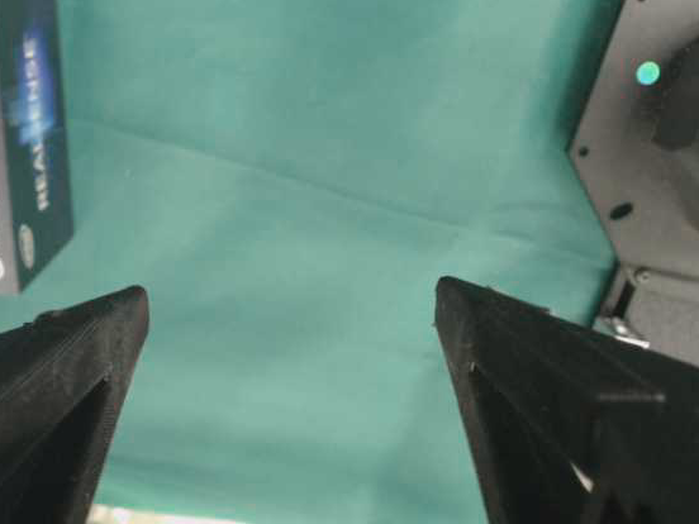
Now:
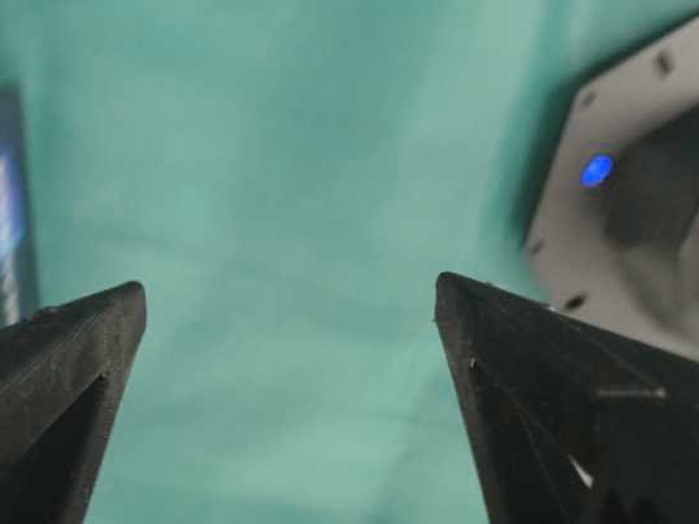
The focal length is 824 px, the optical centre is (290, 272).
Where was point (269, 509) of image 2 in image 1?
[293, 421]
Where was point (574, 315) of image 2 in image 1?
[617, 226]
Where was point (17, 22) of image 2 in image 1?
out of view
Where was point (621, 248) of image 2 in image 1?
[670, 158]
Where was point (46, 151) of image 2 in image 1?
[79, 38]
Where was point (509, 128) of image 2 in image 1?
[558, 27]
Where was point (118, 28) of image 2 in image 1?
out of view
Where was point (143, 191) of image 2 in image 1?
[177, 84]
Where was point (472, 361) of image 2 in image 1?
on the gripper
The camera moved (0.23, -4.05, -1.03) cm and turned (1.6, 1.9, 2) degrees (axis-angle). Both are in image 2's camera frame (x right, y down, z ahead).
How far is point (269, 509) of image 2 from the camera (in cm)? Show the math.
Match in image 1: (293, 421)
Lens distortion: small
With the camera's turn undone = (293, 421) rotated by (-1.6, -1.9, -2) degrees = (271, 445)
Shift in y = 445 - 509 = -64 px
Pixels from centre = 445 - 272 = 173 px
Depth = (focal length · move down - pixels from centre · move ahead) / shift = (824 · (-4.05) - 173 · (-1.03)) / (-64) = (-3337.2 - (-178.19)) / (-64) = -3159.01 / (-64) = 49.4 cm
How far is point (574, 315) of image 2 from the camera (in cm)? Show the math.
Match in image 1: (617, 226)
Lens distortion: small
With the camera's turn undone = (617, 226) rotated by (-1.6, -1.9, -2) degrees = (584, 239)
Shift in y = 239 - 315 = -76 px
Pixels from centre = 239 - 272 = -33 px
Depth = (focal length · move down - pixels from centre · move ahead) / shift = (824 · (-4.05) - (-33) · (-1.03)) / (-76) = (-3337.2 - 33.99) / (-76) = -3371.19 / (-76) = 44.4 cm
